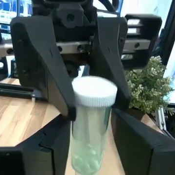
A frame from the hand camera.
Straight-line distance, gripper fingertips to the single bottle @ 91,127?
I'd put it at 17 millimeters.
